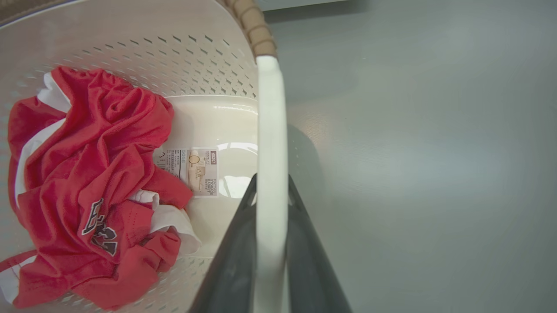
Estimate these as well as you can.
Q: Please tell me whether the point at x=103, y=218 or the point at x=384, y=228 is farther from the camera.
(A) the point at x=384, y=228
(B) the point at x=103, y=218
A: (A) the point at x=384, y=228
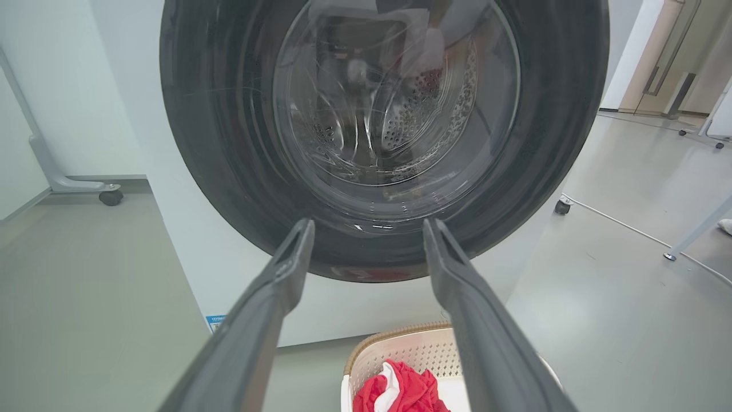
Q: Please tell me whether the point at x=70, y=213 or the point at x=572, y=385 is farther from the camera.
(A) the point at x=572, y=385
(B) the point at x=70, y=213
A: (B) the point at x=70, y=213
